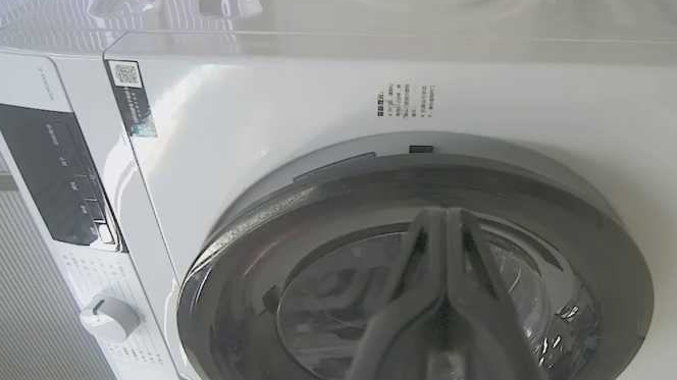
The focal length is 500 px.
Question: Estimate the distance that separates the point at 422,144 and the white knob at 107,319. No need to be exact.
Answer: 15 inches.

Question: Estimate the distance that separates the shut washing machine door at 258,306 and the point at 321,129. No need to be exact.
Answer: 8 inches.

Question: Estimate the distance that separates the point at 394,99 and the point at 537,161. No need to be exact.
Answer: 5 inches.

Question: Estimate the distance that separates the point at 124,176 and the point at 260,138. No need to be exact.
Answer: 5 inches.

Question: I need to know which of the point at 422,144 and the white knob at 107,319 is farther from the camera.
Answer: The white knob at 107,319.

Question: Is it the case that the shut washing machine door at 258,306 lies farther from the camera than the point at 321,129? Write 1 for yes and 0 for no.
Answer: 1

